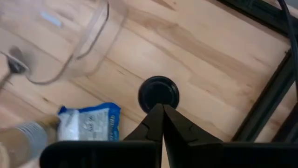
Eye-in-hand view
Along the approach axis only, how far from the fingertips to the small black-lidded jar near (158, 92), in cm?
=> 5.0
